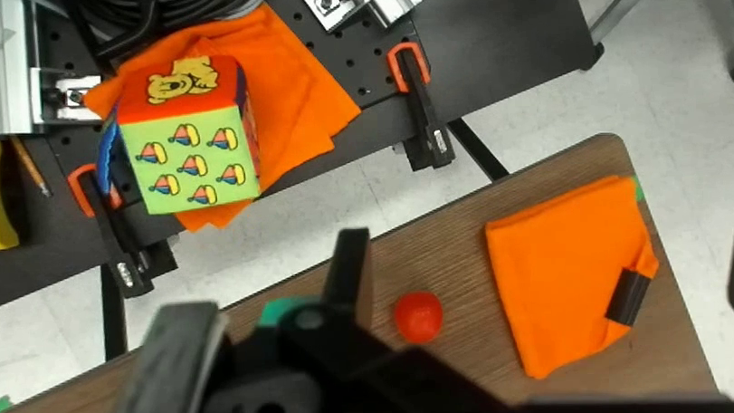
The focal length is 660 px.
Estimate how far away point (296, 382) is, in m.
0.11
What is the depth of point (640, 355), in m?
0.65
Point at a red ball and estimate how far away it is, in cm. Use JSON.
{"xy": [417, 316], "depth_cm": 57.4}
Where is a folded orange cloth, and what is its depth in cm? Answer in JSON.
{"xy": [567, 279], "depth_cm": 61.4}
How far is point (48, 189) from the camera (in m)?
0.52
